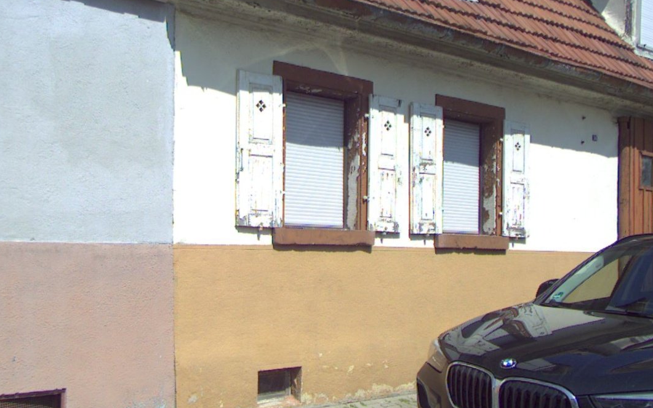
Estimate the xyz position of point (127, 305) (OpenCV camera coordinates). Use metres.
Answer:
(-1.45, 0.71, 4.24)

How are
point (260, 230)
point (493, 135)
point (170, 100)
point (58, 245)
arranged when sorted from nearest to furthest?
point (58, 245), point (170, 100), point (260, 230), point (493, 135)

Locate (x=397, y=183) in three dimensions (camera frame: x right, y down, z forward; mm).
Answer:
(666, -186, 6023)

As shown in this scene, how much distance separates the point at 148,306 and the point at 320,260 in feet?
5.44

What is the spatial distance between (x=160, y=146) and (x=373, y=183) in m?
2.15

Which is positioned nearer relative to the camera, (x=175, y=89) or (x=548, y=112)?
(x=175, y=89)

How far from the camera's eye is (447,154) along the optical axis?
22.4 ft

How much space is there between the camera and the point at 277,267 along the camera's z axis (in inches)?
201

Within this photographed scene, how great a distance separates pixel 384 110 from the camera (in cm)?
592

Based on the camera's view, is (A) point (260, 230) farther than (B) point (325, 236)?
No

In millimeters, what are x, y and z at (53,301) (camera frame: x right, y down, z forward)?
(-1862, 639, 3903)

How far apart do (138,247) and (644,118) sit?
730 centimetres

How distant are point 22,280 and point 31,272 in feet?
0.26

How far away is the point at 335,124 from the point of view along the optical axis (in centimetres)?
585

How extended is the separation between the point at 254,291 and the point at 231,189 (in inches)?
32.8

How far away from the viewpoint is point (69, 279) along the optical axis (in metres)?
4.00

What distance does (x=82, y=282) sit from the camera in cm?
405

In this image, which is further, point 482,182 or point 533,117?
point 533,117

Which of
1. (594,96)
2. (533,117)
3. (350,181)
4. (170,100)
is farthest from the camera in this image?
(594,96)

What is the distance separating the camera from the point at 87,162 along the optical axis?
4.15 m

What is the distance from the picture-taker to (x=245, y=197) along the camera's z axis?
4.91 metres

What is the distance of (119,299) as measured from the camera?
13.8ft

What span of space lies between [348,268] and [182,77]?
7.21ft
